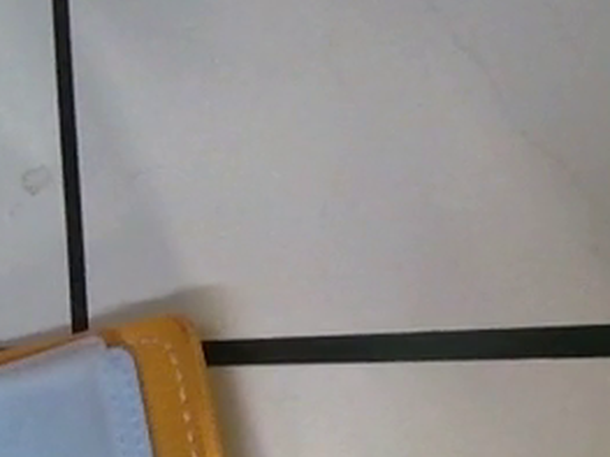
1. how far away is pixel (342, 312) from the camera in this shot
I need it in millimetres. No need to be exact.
126 millimeters
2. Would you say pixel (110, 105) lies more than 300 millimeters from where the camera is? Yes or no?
No
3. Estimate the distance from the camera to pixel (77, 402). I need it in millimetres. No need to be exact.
142 millimeters
